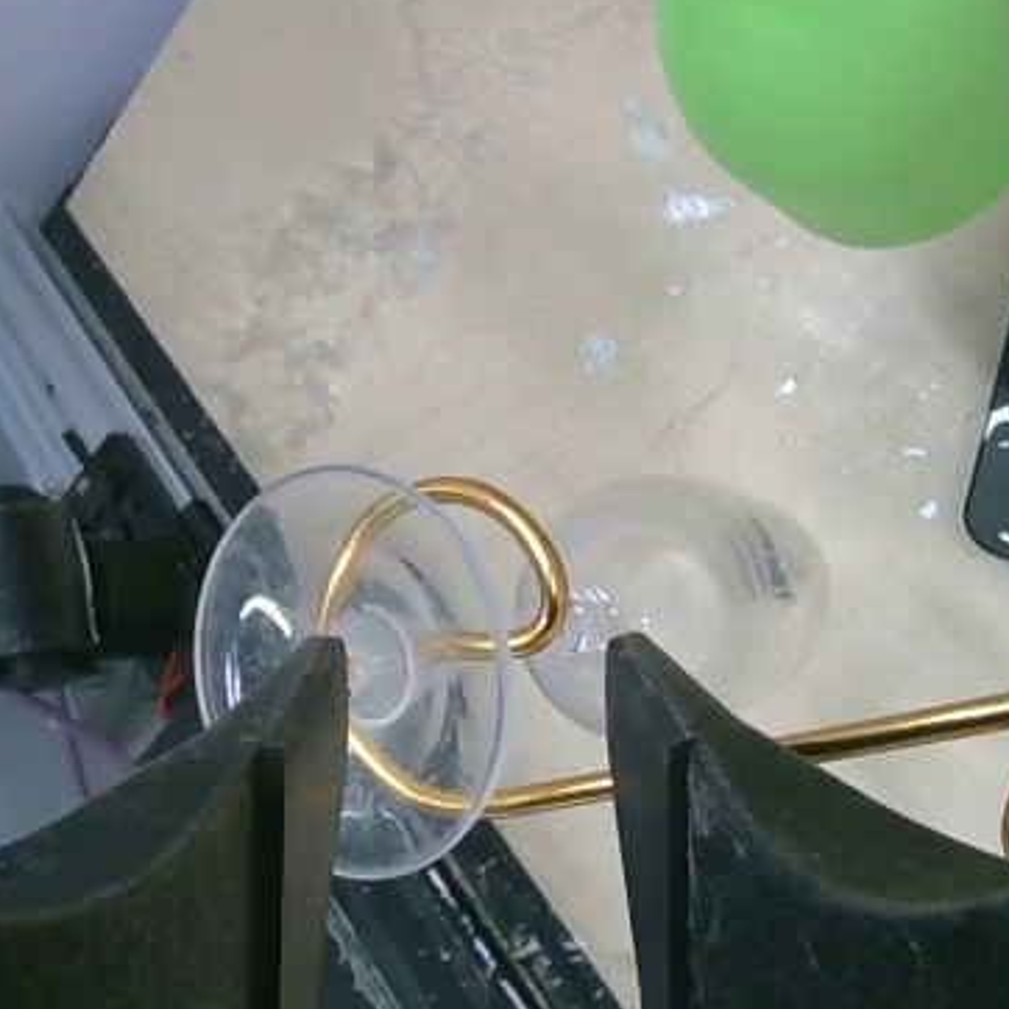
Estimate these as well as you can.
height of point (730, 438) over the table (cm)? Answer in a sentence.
It's 0.0 centimetres up.

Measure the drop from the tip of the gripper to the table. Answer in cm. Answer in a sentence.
The tips are 29.8 centimetres up.

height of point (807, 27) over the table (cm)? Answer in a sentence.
Its height is 20.7 centimetres.

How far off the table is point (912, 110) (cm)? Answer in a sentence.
Its height is 17.7 centimetres.

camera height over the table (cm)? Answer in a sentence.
The camera is at 42.5 centimetres.

